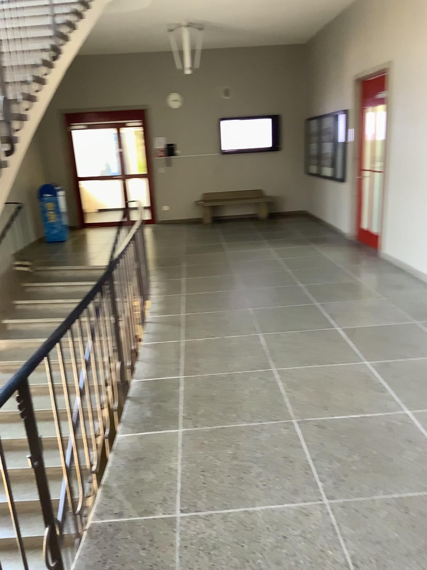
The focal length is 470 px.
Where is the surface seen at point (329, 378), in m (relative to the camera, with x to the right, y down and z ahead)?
(0.81, 0.69, 3.29)

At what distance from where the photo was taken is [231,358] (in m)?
3.70

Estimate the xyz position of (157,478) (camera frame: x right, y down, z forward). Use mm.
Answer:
(-279, 1018, 2412)

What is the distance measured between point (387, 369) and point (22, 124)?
3187mm

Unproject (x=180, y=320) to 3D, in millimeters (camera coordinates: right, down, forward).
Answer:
(-309, 399, 4512)

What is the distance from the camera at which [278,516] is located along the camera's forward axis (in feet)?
6.95

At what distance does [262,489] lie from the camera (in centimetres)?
229

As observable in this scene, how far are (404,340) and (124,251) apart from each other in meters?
2.38

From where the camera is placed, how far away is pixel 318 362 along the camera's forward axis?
353cm

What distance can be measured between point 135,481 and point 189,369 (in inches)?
48.6

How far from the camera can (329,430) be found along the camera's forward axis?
272 cm

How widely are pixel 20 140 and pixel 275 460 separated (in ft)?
9.11

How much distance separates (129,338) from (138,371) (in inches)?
12.9

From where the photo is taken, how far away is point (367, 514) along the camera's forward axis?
2.10 metres

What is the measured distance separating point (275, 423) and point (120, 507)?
3.38 feet

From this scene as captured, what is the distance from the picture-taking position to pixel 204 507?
7.23ft

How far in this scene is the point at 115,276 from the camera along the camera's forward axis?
351 centimetres

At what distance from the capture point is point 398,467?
2385 millimetres
